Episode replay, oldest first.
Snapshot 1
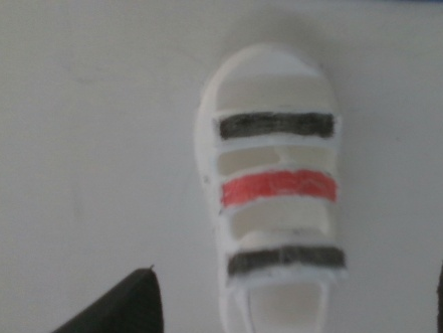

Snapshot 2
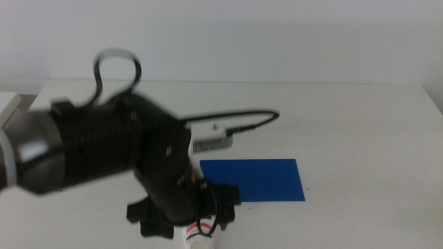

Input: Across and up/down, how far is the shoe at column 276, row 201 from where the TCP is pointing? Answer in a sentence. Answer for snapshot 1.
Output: Centering the claw on the shoe at column 276, row 201 means moving it 0.8 centimetres to the left and 1.0 centimetres up.
